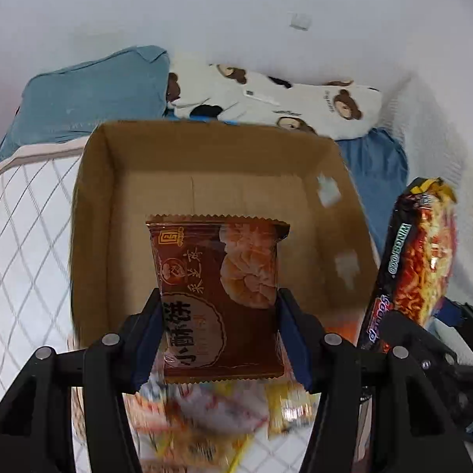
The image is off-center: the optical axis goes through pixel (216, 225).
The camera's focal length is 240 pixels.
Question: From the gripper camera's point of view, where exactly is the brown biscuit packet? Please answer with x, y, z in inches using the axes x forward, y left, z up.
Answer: (4.1, 0.1, -0.6)

